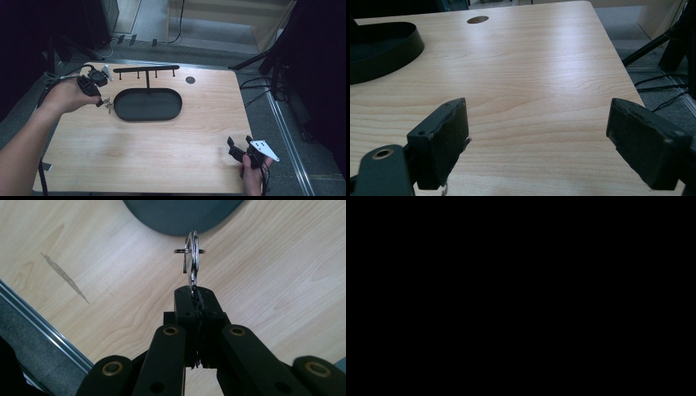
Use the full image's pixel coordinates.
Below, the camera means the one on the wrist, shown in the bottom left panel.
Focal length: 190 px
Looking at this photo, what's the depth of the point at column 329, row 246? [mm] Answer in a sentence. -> Seen from the camera, the point at column 329, row 246 lies at a depth of 231 mm.
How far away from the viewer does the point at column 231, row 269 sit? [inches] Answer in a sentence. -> From where the picture was taken, the point at column 231, row 269 is about 9.6 in away.
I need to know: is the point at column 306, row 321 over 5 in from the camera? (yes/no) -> yes
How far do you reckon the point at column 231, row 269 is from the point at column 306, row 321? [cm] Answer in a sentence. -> The point at column 231, row 269 and the point at column 306, row 321 sit about 12.9 cm from each other.
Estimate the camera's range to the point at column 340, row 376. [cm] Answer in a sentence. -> Measured from the camera, the point at column 340, row 376 is 5.4 cm away.
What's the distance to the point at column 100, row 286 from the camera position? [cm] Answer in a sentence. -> The point at column 100, row 286 appears at a camera distance of 25.8 cm.
